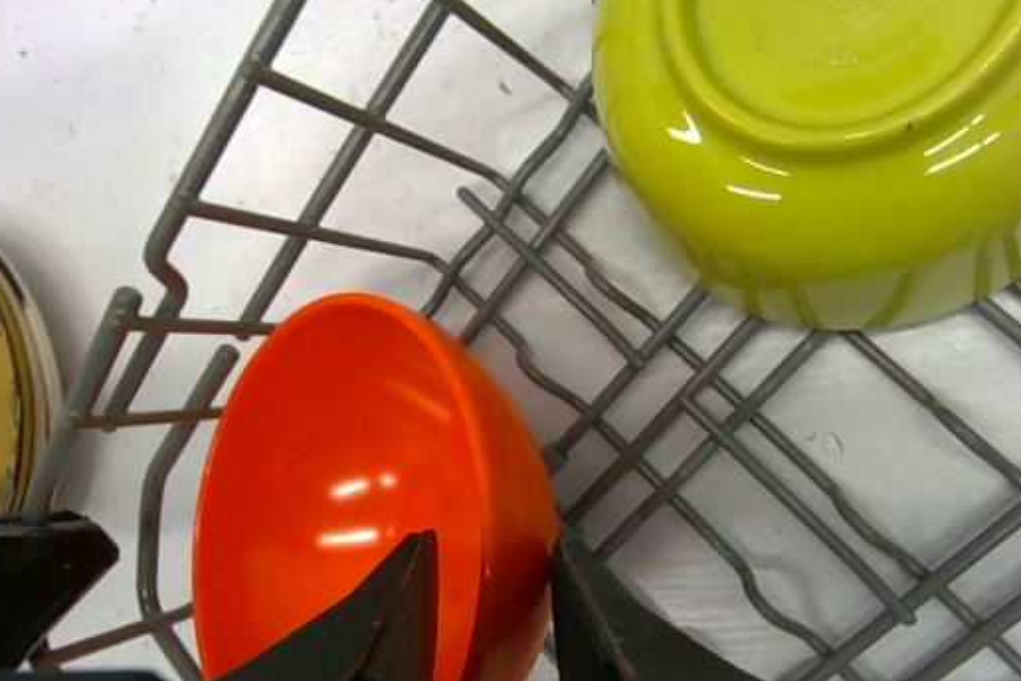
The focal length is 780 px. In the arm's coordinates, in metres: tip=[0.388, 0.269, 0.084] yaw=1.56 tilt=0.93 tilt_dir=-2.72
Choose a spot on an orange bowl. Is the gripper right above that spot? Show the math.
Orange bowl: at (365, 436)
Going straight down, the gripper lands at: (616, 498)
Offset right in the image ≈ -0.055 m
Offset up in the image ≈ 0.016 m
Image right, in the arm's axes = (cos(yaw), sin(yaw)) = (cos(1.56), sin(1.56)) = (0.011, 1.000)
Image up, in the arm's axes = (-sin(yaw), cos(yaw)) = (-1.000, 0.011)
Move = offset right × image right + offset up × image up = -0.055 × (0.011, 1.000) + 0.016 × (-1.000, 0.011) = (-0.017, -0.055) m
New position = tip + move = (0.388, 0.269) + (-0.017, -0.055) = (0.371, 0.214) m
Distance to move = √((-0.017)² + (-0.055)²) = 0.058 m
Lined up (within 0.02 m)? 0.058 ≥ 0.02, so no
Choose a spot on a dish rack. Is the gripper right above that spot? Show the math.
Dish rack: at (707, 402)
Going straight down, the gripper lands at: (616, 498)
Offset right in the image ≈ 0.025 m
Offset up in the image ≈ 0.025 m
Image right, in the arm's axes = (cos(yaw), sin(yaw)) = (cos(1.56), sin(1.56)) = (0.011, 1.000)
Image up, in the arm's axes = (-sin(yaw), cos(yaw)) = (-1.000, 0.011)
Move = offset right × image right + offset up × image up = 0.025 × (0.011, 1.000) + 0.025 × (-1.000, 0.011) = (-0.025, 0.025) m
New position = tip + move = (0.388, 0.269) + (-0.025, 0.025) = (0.363, 0.294) m
Distance to move = √((-0.025)² + 0.025²) = 0.035 m
Lined up (within 0.02 m)? 0.035 ≥ 0.02, so no
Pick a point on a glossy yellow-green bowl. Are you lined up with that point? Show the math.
Glossy yellow-green bowl: at (865, 139)
Going straight down, the gripper lands at: (616, 498)
Offset right in the image ≈ 0.064 m
Offset up in the image ≈ 0.068 m
Image right, in the arm's axes = (cos(yaw), sin(yaw)) = (cos(1.56), sin(1.56)) = (0.011, 1.000)
Image up, in the arm's axes = (-sin(yaw), cos(yaw)) = (-1.000, 0.011)
Move = offset right × image right + offset up × image up = 0.064 × (0.011, 1.000) + 0.068 × (-1.000, 0.011) = (-0.067, 0.065) m
New position = tip + move = (0.388, 0.269) + (-0.067, 0.065) = (0.321, 0.334) m
Distance to move = √((-0.067)² + 0.065²) = 0.093 m
Lined up (within 0.02 m)? 0.093 ≥ 0.02, so no
